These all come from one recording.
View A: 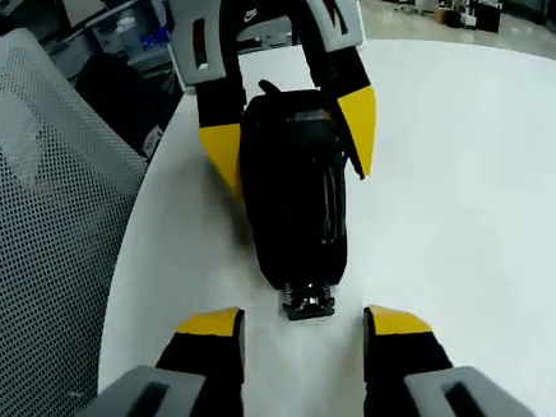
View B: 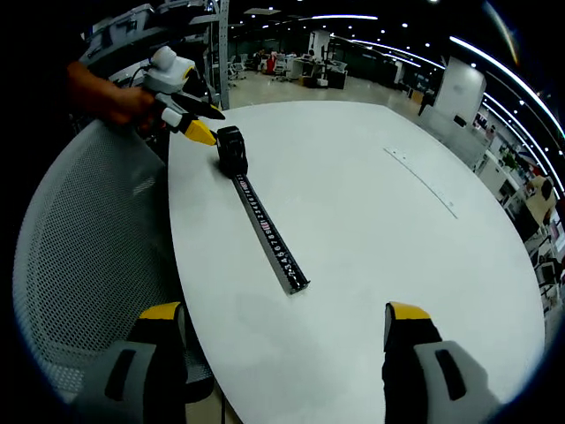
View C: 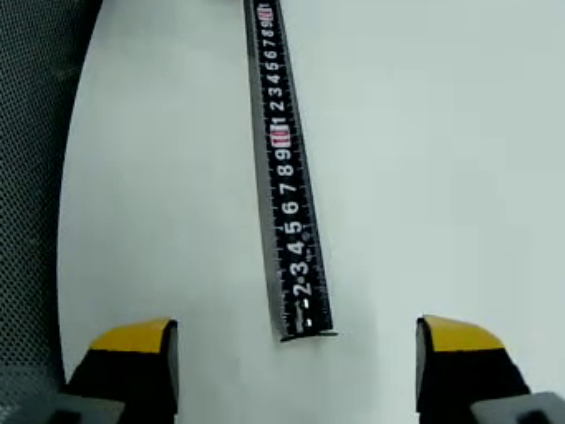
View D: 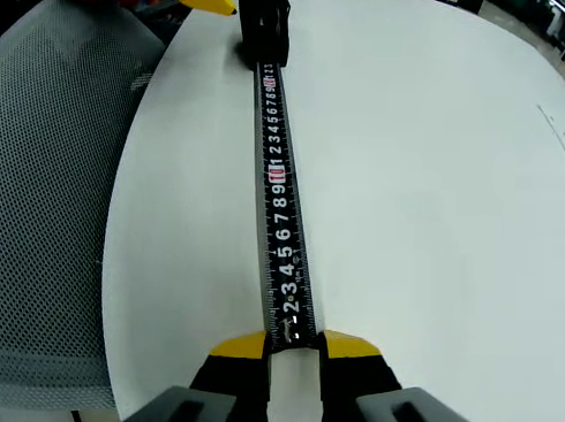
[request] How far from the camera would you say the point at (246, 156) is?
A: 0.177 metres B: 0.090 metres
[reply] A: 0.177 metres
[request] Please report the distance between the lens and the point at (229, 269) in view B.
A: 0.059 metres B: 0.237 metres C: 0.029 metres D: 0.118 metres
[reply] B: 0.237 metres
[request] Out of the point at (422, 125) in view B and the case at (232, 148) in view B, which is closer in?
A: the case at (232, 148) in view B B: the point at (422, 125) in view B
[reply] A: the case at (232, 148) in view B
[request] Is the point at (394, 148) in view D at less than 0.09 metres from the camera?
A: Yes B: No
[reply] B: No
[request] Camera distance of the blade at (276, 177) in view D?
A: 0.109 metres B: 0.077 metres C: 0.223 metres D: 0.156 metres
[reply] D: 0.156 metres
